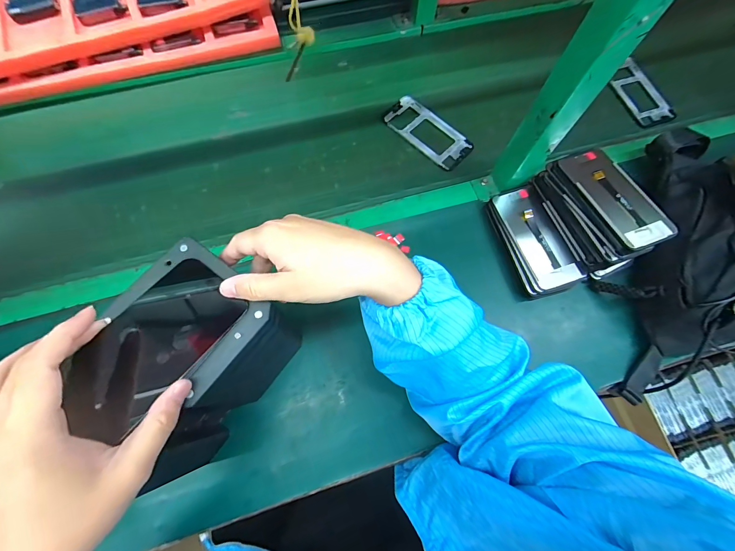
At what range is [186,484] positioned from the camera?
399 millimetres

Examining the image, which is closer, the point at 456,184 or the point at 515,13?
the point at 456,184

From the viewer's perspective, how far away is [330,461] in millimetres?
404

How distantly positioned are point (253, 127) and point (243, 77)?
0.114 m

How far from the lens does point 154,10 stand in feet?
1.869

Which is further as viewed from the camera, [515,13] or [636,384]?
[515,13]

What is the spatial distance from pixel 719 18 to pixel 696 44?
0.061 m

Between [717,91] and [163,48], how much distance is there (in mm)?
981

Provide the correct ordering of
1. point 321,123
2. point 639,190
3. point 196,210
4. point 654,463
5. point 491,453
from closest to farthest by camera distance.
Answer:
point 654,463, point 491,453, point 639,190, point 196,210, point 321,123

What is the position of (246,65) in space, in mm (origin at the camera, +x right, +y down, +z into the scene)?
(-223, -388, 616)

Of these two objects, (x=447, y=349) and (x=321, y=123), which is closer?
(x=447, y=349)

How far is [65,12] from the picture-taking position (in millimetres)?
561

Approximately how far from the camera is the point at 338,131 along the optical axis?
57.2 cm

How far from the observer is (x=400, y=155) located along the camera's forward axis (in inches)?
22.31

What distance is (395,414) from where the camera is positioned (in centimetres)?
43.3

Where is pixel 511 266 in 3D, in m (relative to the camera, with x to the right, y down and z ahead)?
(0.205, -0.013, 0.477)

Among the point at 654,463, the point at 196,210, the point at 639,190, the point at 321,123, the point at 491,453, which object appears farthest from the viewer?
the point at 321,123

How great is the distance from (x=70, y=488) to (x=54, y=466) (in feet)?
0.054

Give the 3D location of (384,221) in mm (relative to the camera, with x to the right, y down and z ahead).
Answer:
(27, -84, 515)

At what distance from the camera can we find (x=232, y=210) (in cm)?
52.2

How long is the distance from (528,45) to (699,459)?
104.4 cm

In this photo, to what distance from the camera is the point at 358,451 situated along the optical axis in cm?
40.8

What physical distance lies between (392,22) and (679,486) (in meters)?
0.788
